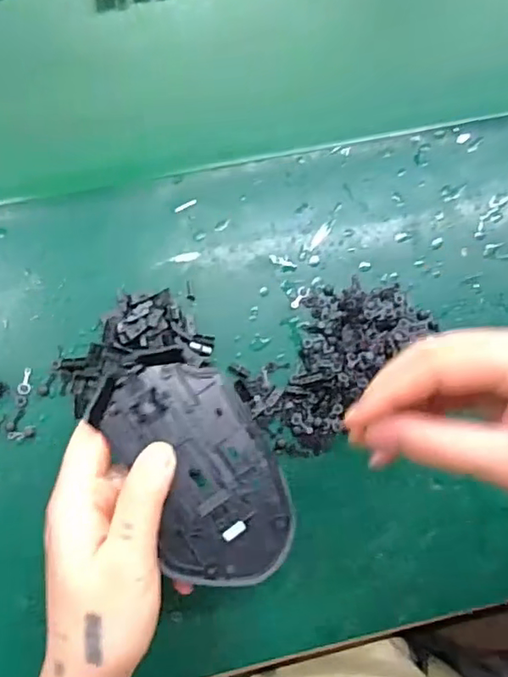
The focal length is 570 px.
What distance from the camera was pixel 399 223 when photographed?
0.380 metres

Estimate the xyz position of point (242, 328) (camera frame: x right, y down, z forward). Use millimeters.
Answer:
(-8, -6, 358)

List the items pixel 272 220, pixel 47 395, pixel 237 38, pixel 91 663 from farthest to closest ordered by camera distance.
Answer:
pixel 237 38 → pixel 272 220 → pixel 47 395 → pixel 91 663

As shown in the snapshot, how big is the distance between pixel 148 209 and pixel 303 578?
0.242m

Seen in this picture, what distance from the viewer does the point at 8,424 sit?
327mm

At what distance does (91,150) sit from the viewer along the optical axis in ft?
1.275

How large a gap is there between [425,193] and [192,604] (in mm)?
296

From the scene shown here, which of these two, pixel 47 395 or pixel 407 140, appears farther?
pixel 407 140

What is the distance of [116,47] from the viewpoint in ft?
1.277

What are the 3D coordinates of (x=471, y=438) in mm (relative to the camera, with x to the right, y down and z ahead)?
(88, 41, 241)

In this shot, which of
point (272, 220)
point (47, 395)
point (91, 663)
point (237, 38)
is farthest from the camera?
point (237, 38)

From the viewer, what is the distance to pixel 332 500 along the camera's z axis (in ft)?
1.155

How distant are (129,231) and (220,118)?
0.119m

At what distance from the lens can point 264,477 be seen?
28.1 centimetres

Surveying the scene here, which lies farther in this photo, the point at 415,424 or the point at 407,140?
the point at 407,140

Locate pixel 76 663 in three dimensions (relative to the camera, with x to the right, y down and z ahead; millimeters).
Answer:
(-76, 138, 239)

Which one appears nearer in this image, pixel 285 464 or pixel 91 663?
pixel 91 663

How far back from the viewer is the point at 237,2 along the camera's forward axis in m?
0.401

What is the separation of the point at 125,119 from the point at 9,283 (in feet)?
0.479

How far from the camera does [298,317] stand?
0.361 meters

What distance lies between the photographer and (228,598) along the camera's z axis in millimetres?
335

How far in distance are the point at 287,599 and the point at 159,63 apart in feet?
1.184

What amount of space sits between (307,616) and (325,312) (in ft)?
0.590
